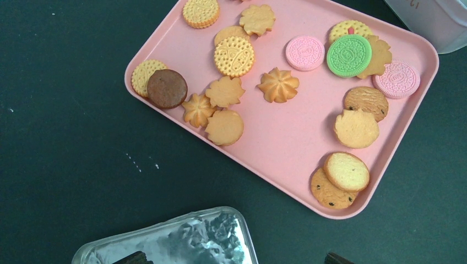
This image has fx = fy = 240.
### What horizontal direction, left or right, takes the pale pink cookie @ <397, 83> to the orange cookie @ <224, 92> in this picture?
left

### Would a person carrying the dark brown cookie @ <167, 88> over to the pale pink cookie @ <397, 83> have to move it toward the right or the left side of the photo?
right

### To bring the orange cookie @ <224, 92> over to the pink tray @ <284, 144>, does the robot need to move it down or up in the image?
down

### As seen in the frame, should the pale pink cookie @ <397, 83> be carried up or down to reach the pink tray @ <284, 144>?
down

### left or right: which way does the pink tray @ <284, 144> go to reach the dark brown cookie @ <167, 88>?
left

